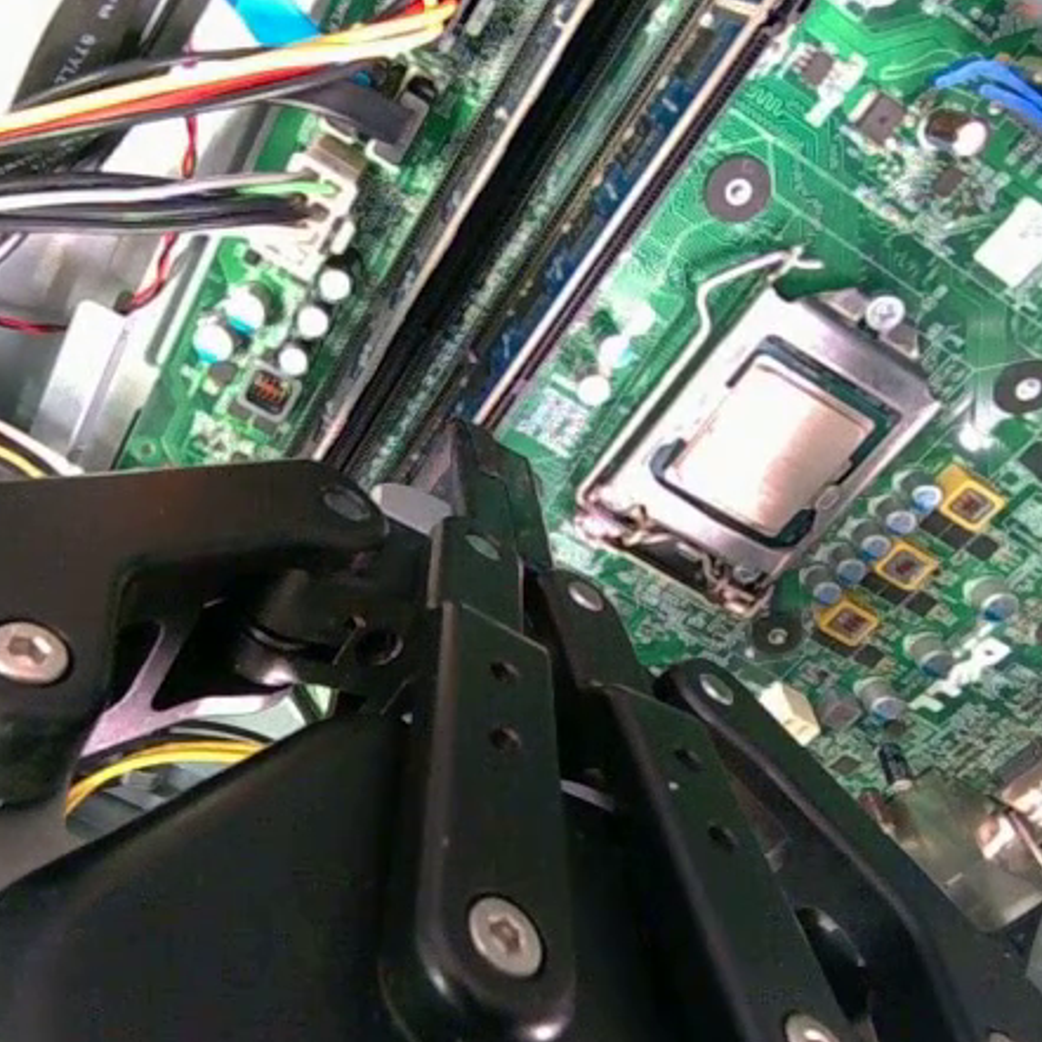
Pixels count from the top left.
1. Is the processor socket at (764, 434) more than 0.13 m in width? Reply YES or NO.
NO
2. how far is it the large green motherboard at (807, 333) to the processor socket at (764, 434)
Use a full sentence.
The 3D distance between the large green motherboard at (807, 333) and the processor socket at (764, 434) comes to 2.2 cm.
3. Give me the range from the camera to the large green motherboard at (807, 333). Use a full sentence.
The range from the camera to the large green motherboard at (807, 333) is 18.0 cm.
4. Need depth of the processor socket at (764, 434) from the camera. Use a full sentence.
The distance between the lens and the processor socket at (764, 434) is 19.2 cm.
